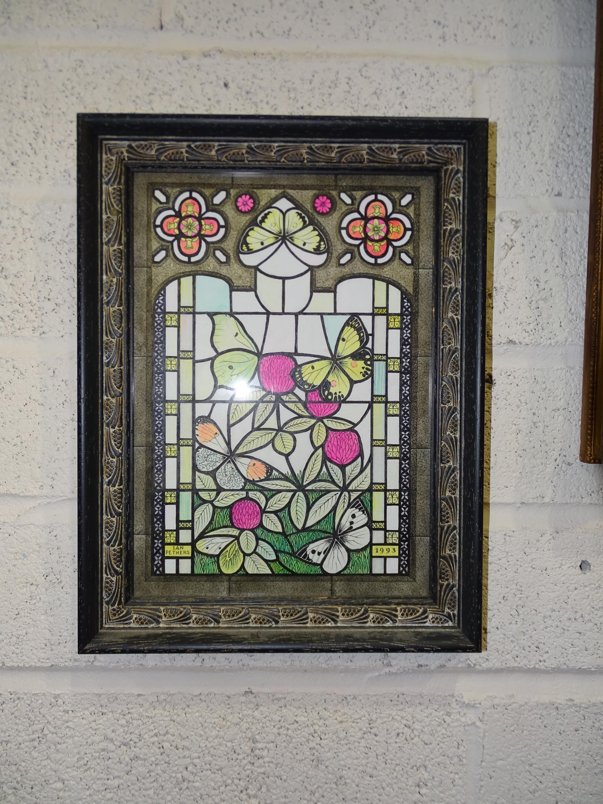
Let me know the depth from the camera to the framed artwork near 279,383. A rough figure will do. 449 millimetres
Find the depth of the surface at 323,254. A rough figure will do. 449 millimetres
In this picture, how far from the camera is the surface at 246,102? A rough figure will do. 446 millimetres
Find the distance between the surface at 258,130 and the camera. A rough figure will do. 436 millimetres
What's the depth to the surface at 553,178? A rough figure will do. 455 millimetres
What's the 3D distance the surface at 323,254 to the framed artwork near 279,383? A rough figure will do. 106 millimetres
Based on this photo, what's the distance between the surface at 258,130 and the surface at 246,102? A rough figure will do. 30 millimetres
